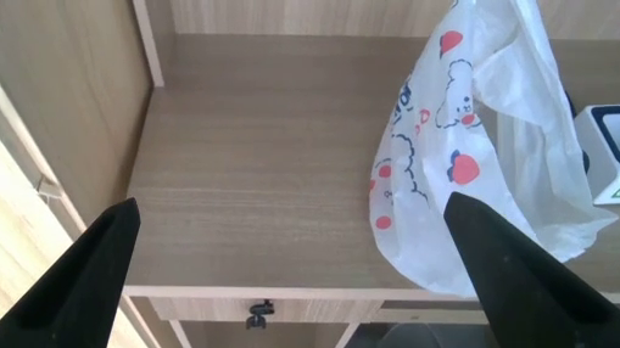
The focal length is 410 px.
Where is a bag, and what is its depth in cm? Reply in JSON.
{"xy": [487, 65], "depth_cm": 49.9}
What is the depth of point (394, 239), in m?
0.424
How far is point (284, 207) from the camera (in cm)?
49.2
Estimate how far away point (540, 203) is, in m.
0.482
